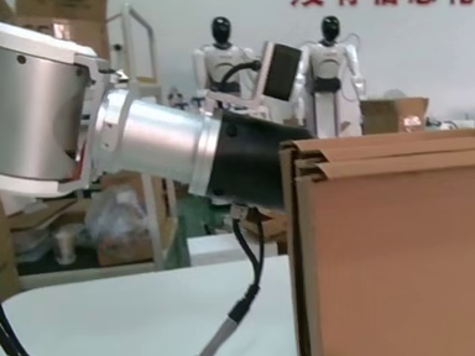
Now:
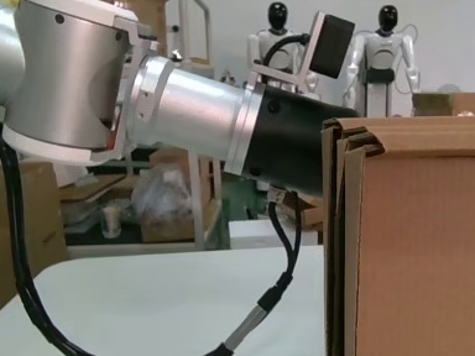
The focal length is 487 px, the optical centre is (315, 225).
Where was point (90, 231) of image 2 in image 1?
[43, 259]
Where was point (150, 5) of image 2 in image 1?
[92, 26]
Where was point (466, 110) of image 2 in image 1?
[412, 115]
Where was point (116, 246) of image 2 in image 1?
[72, 272]
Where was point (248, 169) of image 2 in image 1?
[211, 190]
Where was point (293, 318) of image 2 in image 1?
[262, 327]
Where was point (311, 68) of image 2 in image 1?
[264, 93]
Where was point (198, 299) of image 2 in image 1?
[167, 317]
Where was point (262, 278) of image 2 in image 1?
[228, 291]
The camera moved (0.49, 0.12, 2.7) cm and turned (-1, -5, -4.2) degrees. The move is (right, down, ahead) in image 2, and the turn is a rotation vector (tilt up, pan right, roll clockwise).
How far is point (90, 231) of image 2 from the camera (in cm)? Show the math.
Match in image 1: (43, 259)
Lens distortion: small
Corrected for the turn = (43, 259) rotated by (1, 5, 4.2) degrees = (95, 232)
Disparity in x = 95 - 90 = 5 px, too small to triangulate
Depth ≈ 186.0 cm
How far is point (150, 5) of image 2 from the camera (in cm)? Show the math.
Match in image 1: (92, 26)
Lens distortion: small
Corrected for the turn = (92, 26) rotated by (1, 5, 4.2) degrees = (155, 9)
Disparity in x = 155 - 150 = 5 px, too small to triangulate
Depth ≈ 176.8 cm
